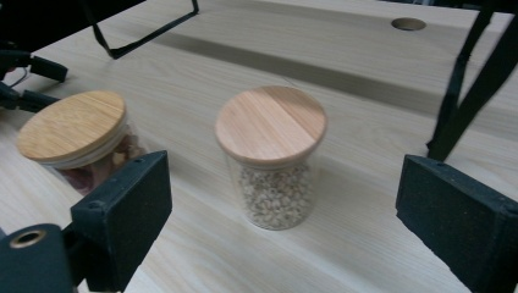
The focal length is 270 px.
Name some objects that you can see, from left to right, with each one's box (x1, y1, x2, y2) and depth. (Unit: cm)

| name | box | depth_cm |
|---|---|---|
| glass jar with wooden lid | [17, 90, 147, 195] | 16.1 |
| glass jar with wooden lid | [215, 85, 327, 230] | 14.8 |

